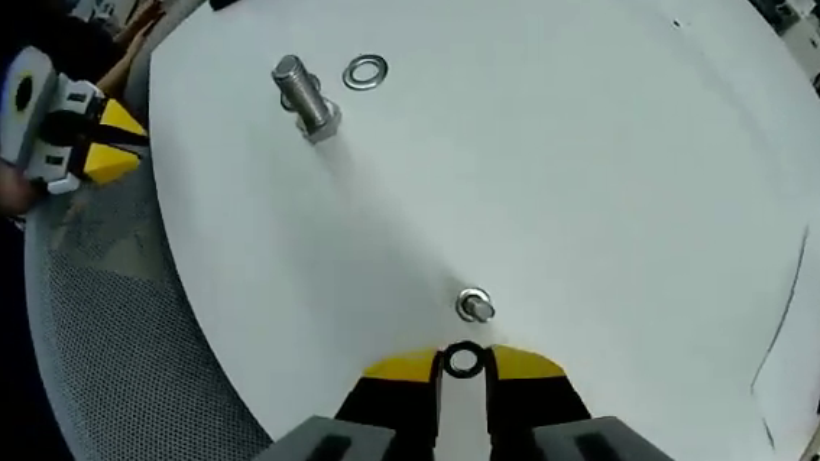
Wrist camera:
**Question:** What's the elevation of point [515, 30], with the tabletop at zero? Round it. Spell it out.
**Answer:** zero centimetres

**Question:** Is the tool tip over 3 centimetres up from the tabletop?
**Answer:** yes

